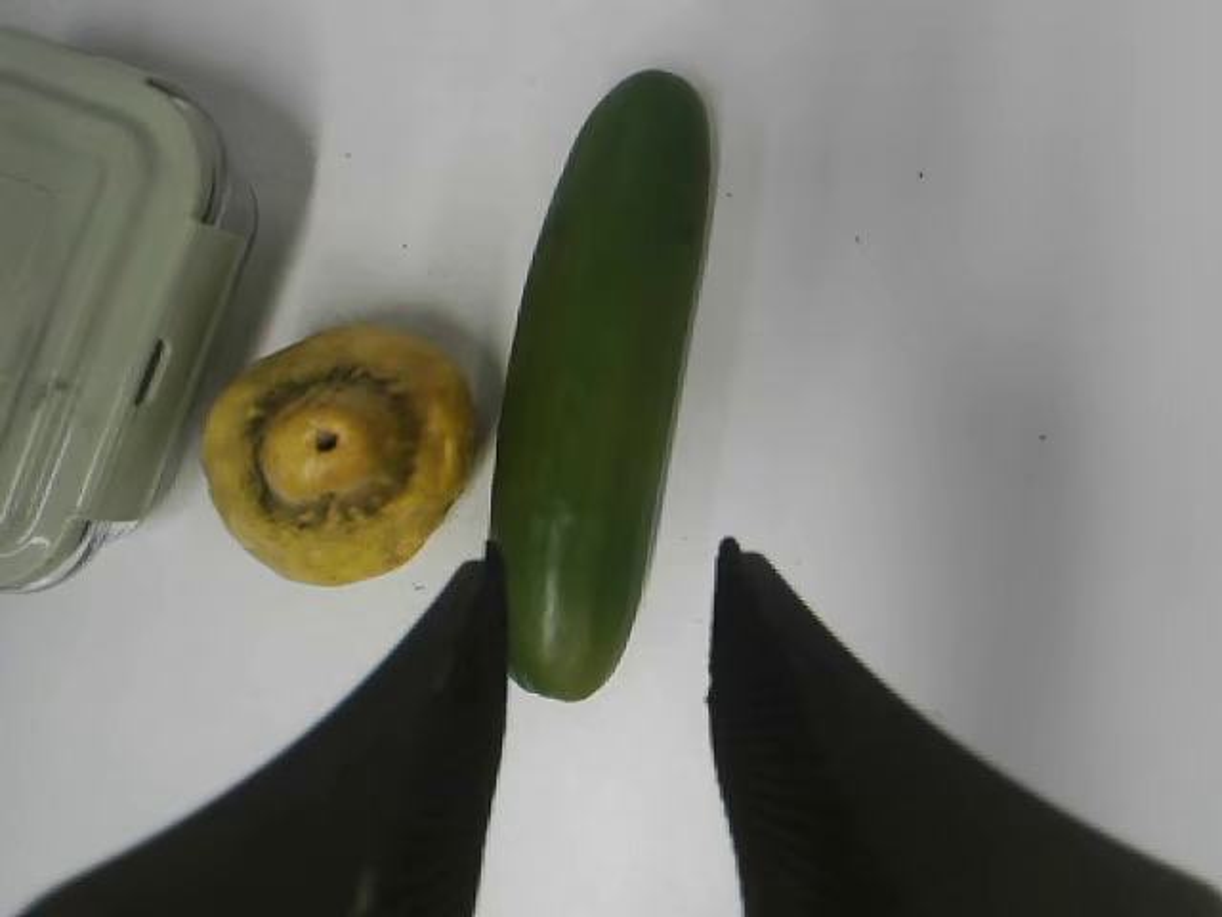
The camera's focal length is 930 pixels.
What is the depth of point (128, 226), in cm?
24.7
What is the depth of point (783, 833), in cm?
8.5
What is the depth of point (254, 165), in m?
0.31
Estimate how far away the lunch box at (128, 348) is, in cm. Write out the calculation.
Actual size ≈ 12.5 cm
Endpoints: (128, 65), (128, 524)
Size in the image = 524 − 65 = 459 px
Distance from the camera = focal length × actual size / size in the image = 930 × 12.5 / 459 = 25.3 cm
